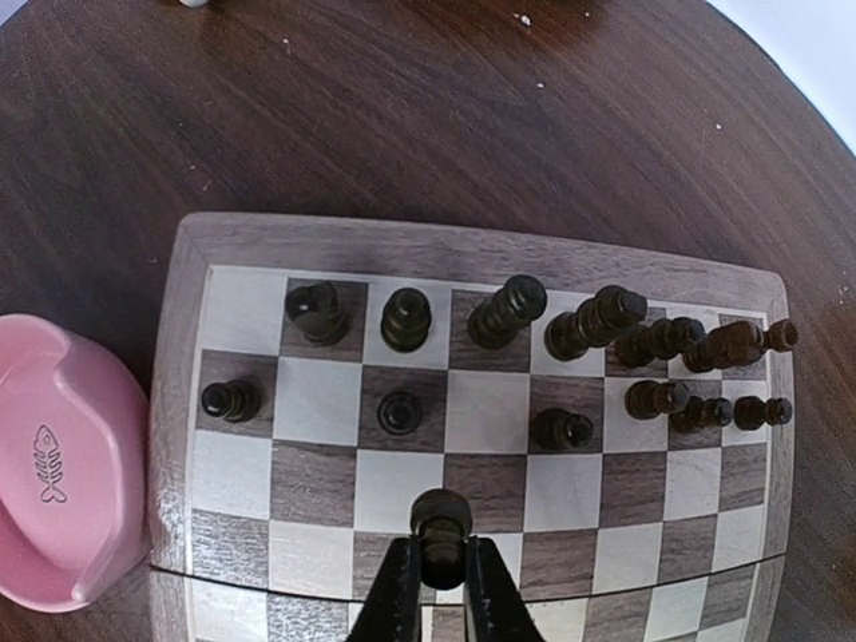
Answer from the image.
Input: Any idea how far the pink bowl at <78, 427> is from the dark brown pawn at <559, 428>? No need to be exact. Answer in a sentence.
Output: A straight line from the pink bowl at <78, 427> to the dark brown pawn at <559, 428> would be 200mm long.
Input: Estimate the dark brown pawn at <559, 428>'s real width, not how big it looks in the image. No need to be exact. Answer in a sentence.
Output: The breadth of the dark brown pawn at <559, 428> is about 13mm.
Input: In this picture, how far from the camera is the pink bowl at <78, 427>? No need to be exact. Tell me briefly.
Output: The pink bowl at <78, 427> is at a depth of 155mm.
